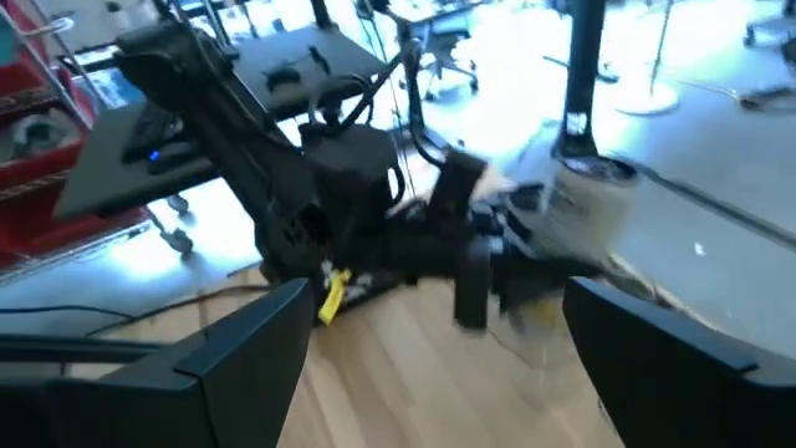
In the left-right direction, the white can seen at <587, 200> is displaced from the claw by 117 mm right.
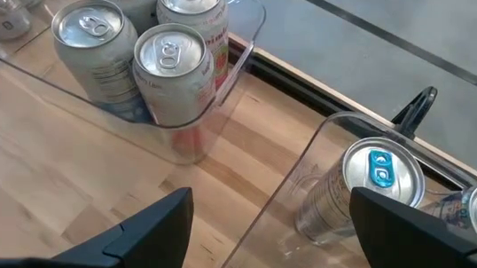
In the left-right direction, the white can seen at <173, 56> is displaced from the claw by 68 mm left.
